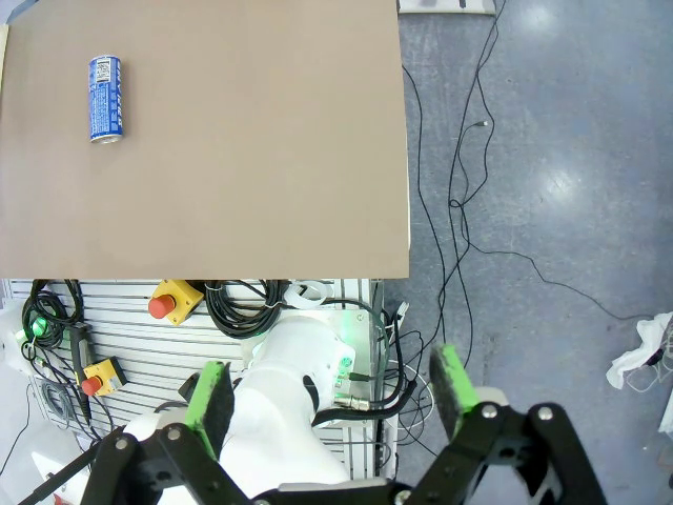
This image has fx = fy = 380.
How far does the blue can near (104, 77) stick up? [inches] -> 2.0
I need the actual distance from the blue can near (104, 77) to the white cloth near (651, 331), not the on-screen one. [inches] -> 76.3
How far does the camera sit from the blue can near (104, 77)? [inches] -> 17.3
